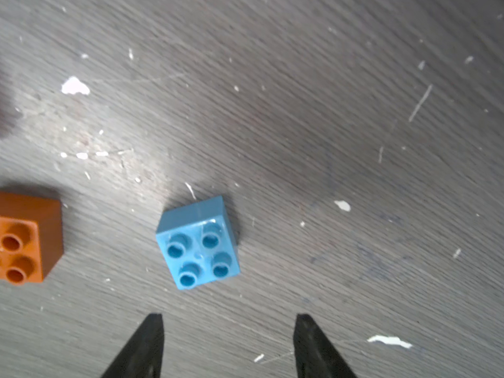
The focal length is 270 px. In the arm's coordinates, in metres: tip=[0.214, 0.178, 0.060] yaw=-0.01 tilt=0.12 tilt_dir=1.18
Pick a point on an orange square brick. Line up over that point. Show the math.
Orange square brick: pixel (9, 237)
Where the gripper would land: (237, 269)
Gap right in the image ≈ -0.097 m
Gap up in the image ≈ 0.016 m
Image right, in the arm's axes = (cos(yaw), sin(yaw)) = (cos(-0.01), sin(-0.01)) = (1.000, -0.010)
Image up, in the arm's axes = (-sin(yaw), cos(yaw)) = (0.010, 1.000)
Move = gap right × image right + gap up × image up = -0.097 × (1.000, -0.010) + 0.016 × (0.010, 1.000) = (-0.097, 0.017) m
New position = tip + move = (0.214, 0.178) + (-0.097, 0.017) = (0.117, 0.195) m
Distance to move = √((-0.097)² + 0.017²) = 0.098 m
Lined up before moving (within 0.02 m)? 0.098 ≥ 0.02, so no
